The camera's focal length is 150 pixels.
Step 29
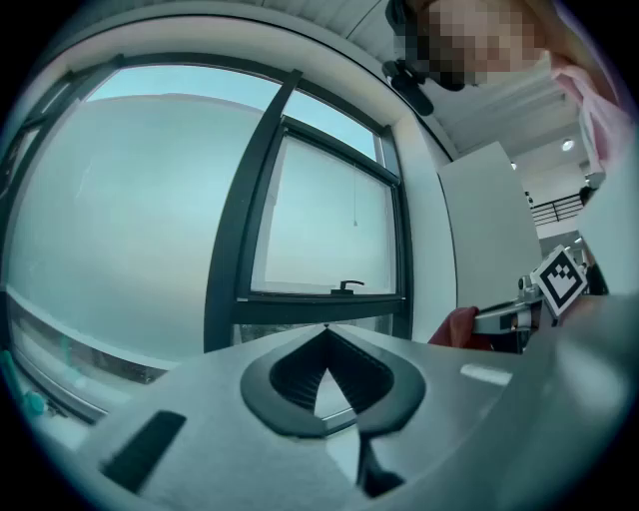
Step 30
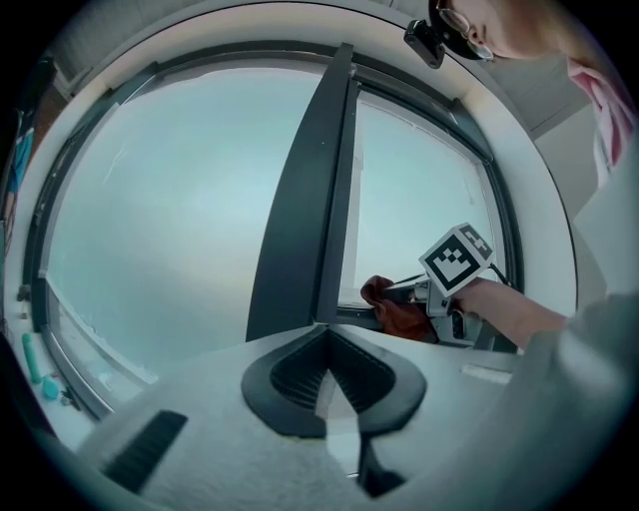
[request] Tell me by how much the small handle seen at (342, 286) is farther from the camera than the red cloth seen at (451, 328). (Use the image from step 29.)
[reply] 0.480m
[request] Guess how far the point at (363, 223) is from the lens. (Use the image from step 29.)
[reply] 0.849m
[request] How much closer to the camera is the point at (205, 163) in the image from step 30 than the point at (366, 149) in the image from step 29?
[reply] 0.782m
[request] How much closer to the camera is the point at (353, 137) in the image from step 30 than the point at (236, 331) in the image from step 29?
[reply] 0.164m
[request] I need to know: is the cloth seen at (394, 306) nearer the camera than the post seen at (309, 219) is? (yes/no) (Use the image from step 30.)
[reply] no
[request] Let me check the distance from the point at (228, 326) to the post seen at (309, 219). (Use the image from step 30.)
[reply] 0.255m
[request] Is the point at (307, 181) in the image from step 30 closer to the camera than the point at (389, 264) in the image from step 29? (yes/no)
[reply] yes
